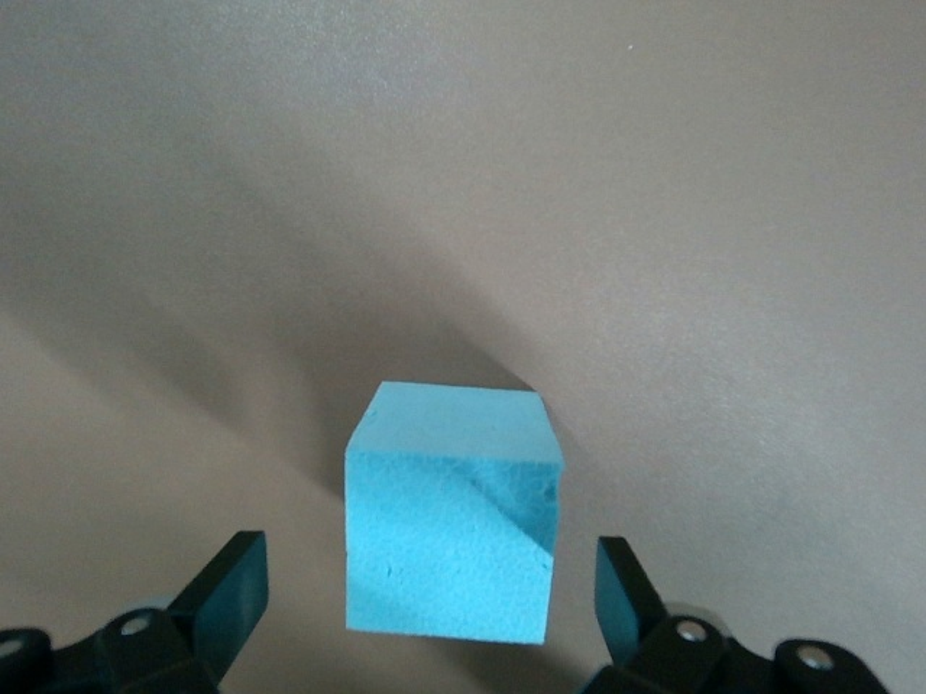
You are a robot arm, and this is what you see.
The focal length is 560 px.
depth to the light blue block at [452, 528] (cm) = 16
